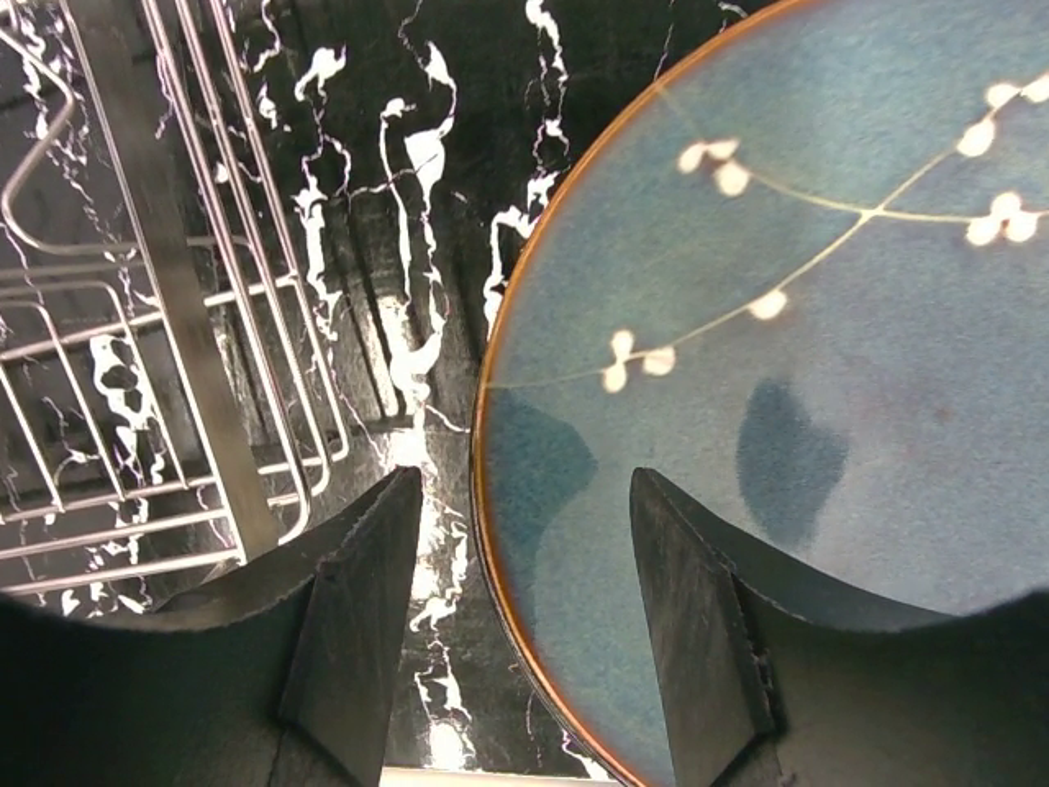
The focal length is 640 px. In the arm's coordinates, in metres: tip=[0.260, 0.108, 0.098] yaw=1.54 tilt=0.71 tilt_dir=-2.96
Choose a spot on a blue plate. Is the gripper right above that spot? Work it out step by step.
Blue plate: pixel (777, 299)
Spot straight below the gripper: (528, 476)
Gap right in the picture ≈ 0.059 m
Gap up in the picture ≈ 0.042 m
Picture right, in the arm's axes = (cos(yaw), sin(yaw)) = (cos(1.54), sin(1.54)) = (0.031, 1.000)
Picture up, in the arm's axes = (-sin(yaw), cos(yaw)) = (-1.000, 0.031)
Move = gap right × picture right + gap up × picture up = 0.059 × (0.031, 1.000) + 0.042 × (-1.000, 0.031) = (-0.040, 0.060) m
New position = tip + move = (0.260, 0.108) + (-0.040, 0.060) = (0.220, 0.168) m
Distance to move = √((-0.040)² + 0.060²) = 0.072 m
Lined up (within 0.02 m)? 0.072 ≥ 0.02, so no
